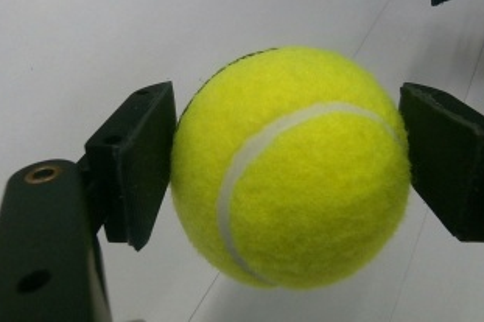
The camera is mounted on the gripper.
Planning a pinch grasp on the yellow tennis ball near (x=288, y=165): how wide is it? Report lengths in m. A rough figure will do.
0.06 m

Tell me the distance from the viewpoint to the yellow tennis ball near (x=288, y=165). Report lengths in m. A rough figure will do.
0.08 m

